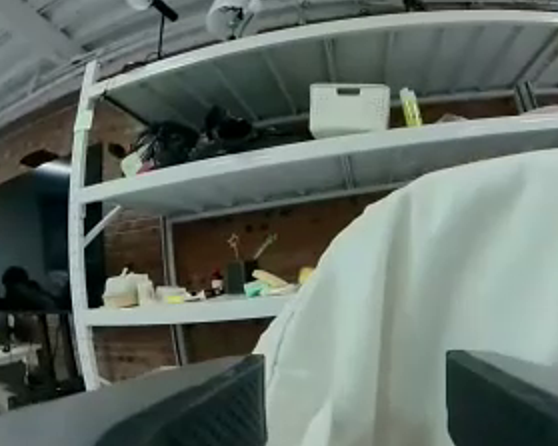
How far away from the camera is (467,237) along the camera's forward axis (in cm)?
10.2

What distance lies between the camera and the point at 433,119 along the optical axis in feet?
4.35

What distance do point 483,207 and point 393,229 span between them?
1.50 inches

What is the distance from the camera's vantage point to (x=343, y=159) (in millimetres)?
916

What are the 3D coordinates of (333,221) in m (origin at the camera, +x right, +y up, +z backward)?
(0.255, 0.009, -1.430)

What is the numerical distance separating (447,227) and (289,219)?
138.5cm

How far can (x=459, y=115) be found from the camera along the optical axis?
129.7cm

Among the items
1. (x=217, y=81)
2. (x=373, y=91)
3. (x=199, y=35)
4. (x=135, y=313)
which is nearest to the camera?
(x=373, y=91)

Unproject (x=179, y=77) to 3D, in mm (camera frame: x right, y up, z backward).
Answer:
(-396, 541, -1095)

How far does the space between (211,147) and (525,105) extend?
4.945 ft

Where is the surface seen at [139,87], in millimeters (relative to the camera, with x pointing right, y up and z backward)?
(-568, 520, -1133)

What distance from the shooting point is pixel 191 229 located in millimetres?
1618

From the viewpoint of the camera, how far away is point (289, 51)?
3.231 ft

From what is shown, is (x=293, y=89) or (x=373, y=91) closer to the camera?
(x=373, y=91)

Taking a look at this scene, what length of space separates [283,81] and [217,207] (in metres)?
0.67

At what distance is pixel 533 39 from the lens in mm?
791

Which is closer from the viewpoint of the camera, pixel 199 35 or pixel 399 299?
pixel 399 299

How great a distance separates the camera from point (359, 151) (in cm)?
80.7

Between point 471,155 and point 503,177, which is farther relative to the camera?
point 471,155

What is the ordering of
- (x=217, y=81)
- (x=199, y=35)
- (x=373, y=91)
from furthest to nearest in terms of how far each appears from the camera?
(x=199, y=35), (x=217, y=81), (x=373, y=91)

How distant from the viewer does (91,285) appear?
112.6 cm

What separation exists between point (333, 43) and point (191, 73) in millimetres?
533

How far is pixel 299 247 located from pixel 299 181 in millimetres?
400
